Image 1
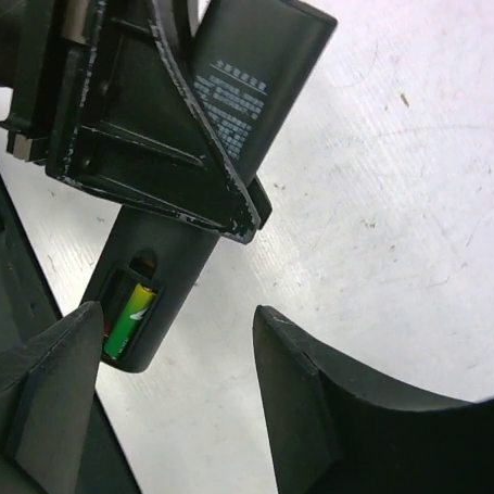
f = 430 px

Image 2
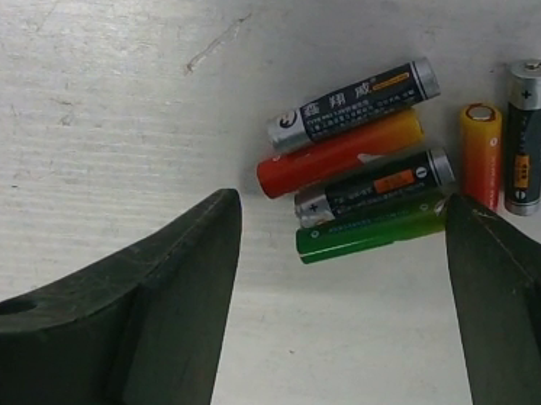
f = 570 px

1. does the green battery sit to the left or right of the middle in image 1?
left
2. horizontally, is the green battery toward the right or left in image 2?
right
